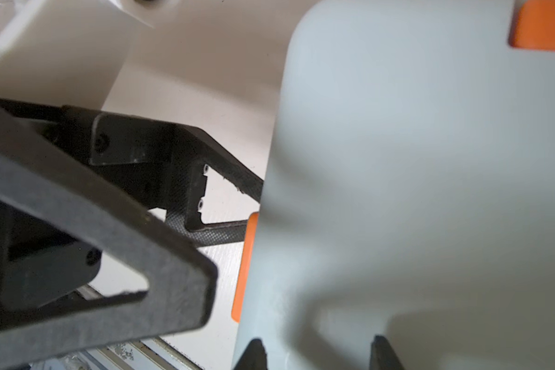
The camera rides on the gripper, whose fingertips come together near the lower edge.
From the tips of the fingers, how far is it to the lid at pixel (488, 194)?
(a) 37.0 cm (b) 6.8 cm (c) 12.0 cm (d) 21.0 cm
Answer:
b
